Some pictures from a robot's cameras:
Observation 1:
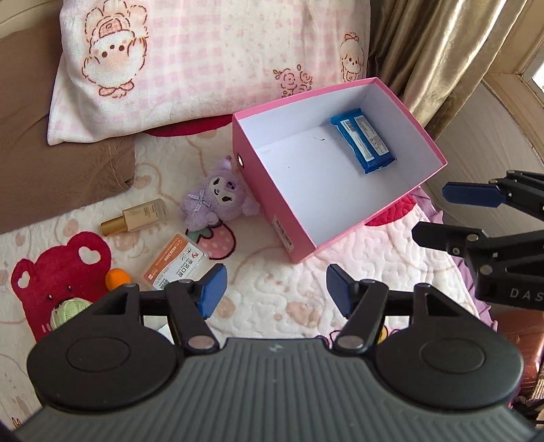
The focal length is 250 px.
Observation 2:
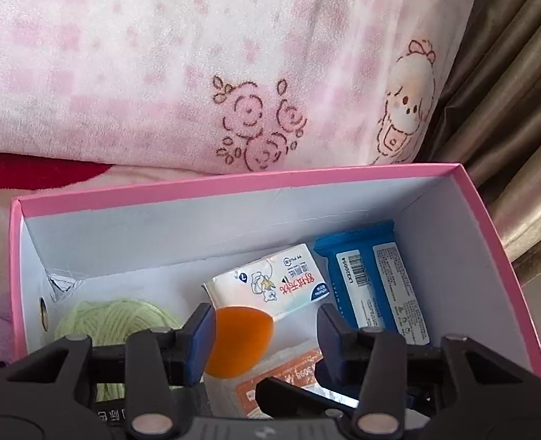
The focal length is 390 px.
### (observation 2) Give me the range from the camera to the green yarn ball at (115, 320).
~0.162 m

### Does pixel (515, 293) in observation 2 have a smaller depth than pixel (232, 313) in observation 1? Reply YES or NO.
YES

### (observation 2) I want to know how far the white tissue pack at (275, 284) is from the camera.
~0.256 m

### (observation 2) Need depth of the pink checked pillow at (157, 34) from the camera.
~0.214 m

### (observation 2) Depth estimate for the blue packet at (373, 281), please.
~0.286 m

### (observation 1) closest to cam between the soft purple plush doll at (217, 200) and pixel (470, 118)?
the soft purple plush doll at (217, 200)

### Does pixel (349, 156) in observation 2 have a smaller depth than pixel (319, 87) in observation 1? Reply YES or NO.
YES

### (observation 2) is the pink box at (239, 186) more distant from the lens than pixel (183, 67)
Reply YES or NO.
NO

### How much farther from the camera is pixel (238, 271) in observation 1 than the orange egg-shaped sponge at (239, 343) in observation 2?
0.147 m

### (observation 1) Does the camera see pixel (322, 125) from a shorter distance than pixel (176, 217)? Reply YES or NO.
NO

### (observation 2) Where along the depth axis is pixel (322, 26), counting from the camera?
~0.260 m

